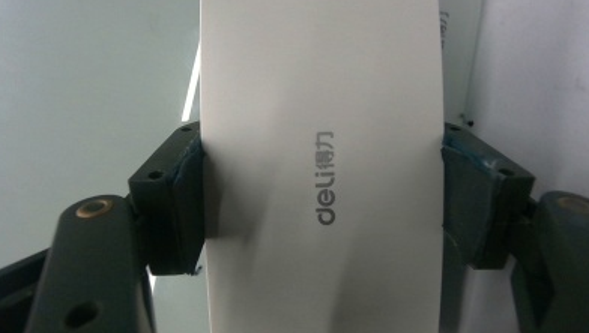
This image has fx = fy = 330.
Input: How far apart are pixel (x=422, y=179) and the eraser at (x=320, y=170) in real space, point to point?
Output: Roughly 27 millimetres.
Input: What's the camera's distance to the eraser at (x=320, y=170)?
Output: Roughly 87 millimetres.
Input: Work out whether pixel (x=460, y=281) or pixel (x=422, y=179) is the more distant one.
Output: Pixel (x=460, y=281).
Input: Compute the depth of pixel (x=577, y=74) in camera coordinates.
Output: Roughly 84 millimetres.
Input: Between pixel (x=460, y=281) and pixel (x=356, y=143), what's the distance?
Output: Roughly 65 millimetres.
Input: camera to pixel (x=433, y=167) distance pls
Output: Roughly 85 millimetres.
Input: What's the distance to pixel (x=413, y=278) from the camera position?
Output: Roughly 89 millimetres.
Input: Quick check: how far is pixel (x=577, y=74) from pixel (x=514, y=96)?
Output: Roughly 17 millimetres.
